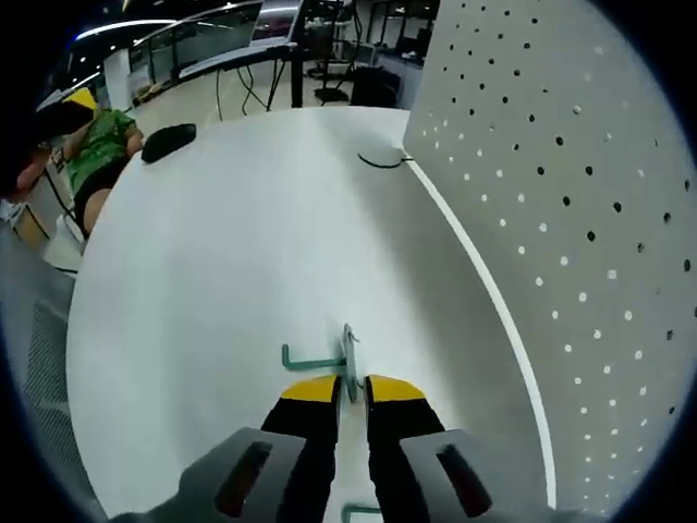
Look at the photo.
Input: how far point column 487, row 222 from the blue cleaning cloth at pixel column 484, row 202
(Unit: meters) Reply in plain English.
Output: I can't answer that: there isn't a blue cleaning cloth in the photo.
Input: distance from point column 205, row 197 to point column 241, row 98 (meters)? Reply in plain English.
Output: It's about 3.434 m.
